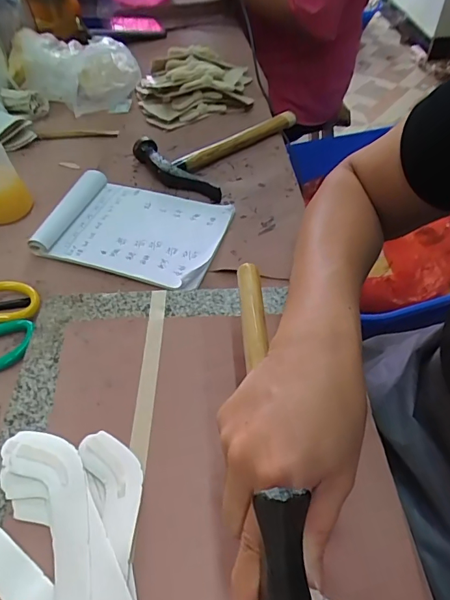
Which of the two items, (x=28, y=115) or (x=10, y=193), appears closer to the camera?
(x=10, y=193)

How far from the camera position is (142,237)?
508 millimetres

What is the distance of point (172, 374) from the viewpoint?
1.209ft

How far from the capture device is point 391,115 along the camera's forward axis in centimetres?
217.3

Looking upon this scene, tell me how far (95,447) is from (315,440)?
192 mm

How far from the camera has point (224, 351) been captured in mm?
385

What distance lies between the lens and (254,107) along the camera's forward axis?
71.7 cm

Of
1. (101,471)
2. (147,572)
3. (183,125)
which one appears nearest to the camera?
(147,572)

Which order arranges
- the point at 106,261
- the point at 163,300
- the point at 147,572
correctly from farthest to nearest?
the point at 106,261 > the point at 163,300 > the point at 147,572

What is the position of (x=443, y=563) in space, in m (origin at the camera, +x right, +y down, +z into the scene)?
(0.151, 0.181, 0.300)

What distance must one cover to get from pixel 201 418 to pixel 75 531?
4.56 inches

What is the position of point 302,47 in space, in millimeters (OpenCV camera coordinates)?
(157, -514, 889)

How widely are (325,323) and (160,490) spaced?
0.559 ft

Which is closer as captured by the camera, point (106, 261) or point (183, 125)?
point (106, 261)

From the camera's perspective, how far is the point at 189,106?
684 millimetres

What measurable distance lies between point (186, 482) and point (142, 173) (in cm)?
43.4

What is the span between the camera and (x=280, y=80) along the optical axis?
0.912 m

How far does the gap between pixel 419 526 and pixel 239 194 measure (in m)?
0.406

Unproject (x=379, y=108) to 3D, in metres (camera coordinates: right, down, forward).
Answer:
(0.791, -0.981, 2.236)

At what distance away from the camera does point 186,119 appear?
681 mm

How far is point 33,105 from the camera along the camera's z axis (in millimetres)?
686

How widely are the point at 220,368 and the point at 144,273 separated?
0.518 feet

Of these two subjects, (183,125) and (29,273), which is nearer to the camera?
(29,273)
